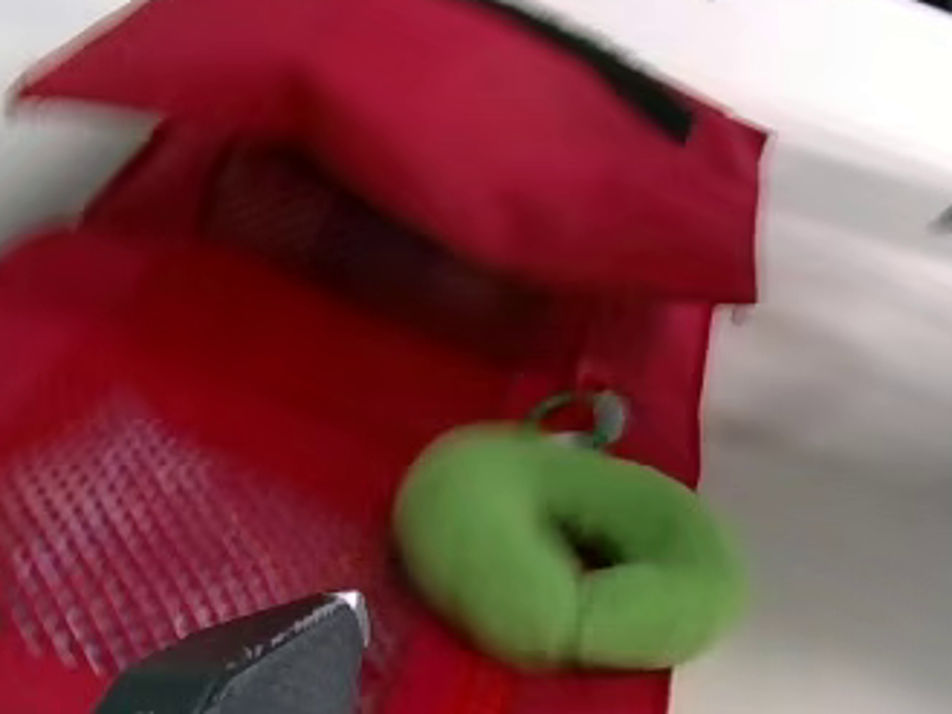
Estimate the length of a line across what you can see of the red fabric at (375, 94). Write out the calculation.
Real size ≈ 14.6 cm
Edge pixels: (138, 6), (754, 235)
Apparent size = √((754 − 138)² + (235 − 6)²) = 657 px
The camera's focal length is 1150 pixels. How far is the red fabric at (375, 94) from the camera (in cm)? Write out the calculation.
Depth = focal length × real size / apparent size = 1150 × 14.6 / 657 = 25.6 cm
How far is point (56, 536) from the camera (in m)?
0.20
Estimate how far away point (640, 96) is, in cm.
29.6
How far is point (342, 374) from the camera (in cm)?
25.7
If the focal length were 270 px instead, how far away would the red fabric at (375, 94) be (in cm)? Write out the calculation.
Depth = focal length × real size / apparent size = 270 × 14.6 / 657 = 6.0 cm
